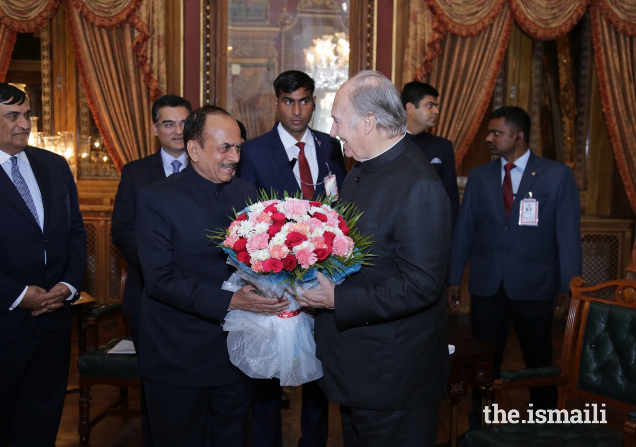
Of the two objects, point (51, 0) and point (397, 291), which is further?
point (51, 0)

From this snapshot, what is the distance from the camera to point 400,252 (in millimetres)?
1941

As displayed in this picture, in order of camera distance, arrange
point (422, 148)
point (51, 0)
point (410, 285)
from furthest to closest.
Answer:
point (51, 0) → point (422, 148) → point (410, 285)

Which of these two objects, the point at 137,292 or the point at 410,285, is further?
the point at 137,292

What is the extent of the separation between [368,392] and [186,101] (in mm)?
2216

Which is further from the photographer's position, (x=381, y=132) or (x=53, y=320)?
(x=53, y=320)

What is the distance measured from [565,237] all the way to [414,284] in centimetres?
192

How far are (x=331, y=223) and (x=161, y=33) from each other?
14.1 feet

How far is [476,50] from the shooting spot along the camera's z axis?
5.88 meters

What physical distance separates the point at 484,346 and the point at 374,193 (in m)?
1.65

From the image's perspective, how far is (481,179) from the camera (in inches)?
147

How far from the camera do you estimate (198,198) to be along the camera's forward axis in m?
2.36

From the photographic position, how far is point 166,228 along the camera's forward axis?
7.43ft

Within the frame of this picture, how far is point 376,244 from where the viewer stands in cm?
202

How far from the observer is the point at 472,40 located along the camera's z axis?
5.89 m

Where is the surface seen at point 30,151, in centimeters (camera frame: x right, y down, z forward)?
(-145, -36, 291)

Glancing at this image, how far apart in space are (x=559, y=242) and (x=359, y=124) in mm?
1975

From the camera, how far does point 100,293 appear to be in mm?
6613

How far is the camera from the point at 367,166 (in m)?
2.12

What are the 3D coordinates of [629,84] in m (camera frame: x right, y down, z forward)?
(3.26, -1.46, 6.04)

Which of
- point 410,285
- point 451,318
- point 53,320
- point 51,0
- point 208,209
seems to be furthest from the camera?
point 451,318

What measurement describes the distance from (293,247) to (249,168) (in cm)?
155

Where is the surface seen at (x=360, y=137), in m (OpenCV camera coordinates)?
(0.15, -0.30, 2.05)
